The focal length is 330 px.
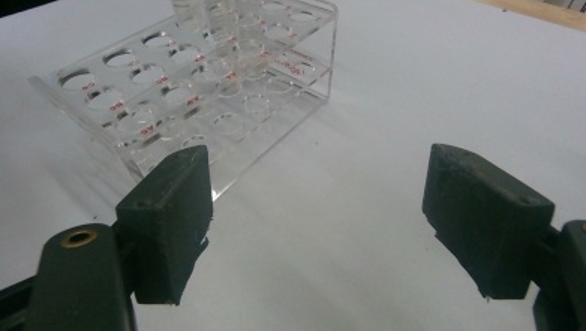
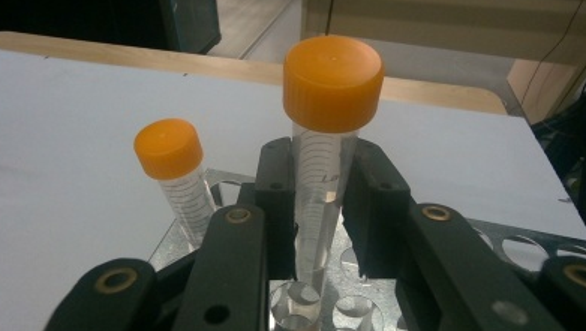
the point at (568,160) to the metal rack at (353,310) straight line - 141 centimetres
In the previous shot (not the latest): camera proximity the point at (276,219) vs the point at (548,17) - the point at (276,219)
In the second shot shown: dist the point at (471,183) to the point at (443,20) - 128 centimetres
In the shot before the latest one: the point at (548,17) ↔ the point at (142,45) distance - 44 centimetres
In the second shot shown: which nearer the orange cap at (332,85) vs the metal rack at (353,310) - the orange cap
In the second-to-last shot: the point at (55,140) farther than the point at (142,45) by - 5 centimetres
